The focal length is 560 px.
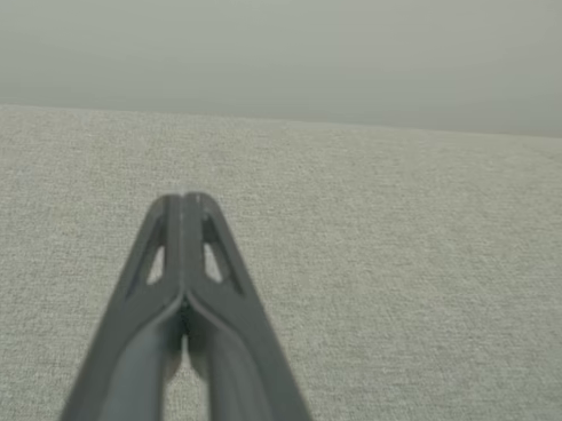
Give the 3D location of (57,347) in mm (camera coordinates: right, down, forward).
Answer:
(-101, 63, 243)

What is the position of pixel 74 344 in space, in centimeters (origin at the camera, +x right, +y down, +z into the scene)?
(-9.3, 6.2, 24.6)

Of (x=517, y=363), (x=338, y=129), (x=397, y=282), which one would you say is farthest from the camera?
(x=338, y=129)

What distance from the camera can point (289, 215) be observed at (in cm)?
35.4

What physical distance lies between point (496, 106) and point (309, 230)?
0.512m

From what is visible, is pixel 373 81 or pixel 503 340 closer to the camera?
pixel 503 340

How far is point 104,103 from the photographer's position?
68.5 cm

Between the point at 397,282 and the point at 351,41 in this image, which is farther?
the point at 351,41

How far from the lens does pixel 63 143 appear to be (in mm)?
385

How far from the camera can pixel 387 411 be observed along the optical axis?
0.845 ft

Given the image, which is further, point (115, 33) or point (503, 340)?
point (115, 33)

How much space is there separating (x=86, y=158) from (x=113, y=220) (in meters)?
0.075

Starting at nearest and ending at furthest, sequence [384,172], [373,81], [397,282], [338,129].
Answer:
[397,282], [384,172], [338,129], [373,81]

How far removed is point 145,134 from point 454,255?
0.744ft

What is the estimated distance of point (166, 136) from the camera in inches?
16.40

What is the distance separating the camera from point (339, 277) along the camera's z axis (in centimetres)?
31.7

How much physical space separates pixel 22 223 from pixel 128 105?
41.8 centimetres

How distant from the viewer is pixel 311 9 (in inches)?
25.72

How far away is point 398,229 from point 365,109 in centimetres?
40.6

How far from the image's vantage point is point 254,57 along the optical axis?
678 mm

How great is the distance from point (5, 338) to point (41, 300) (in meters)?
0.027

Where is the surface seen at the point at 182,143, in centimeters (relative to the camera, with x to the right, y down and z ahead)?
(-7.4, -5.1, 41.4)

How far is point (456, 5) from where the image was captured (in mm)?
676
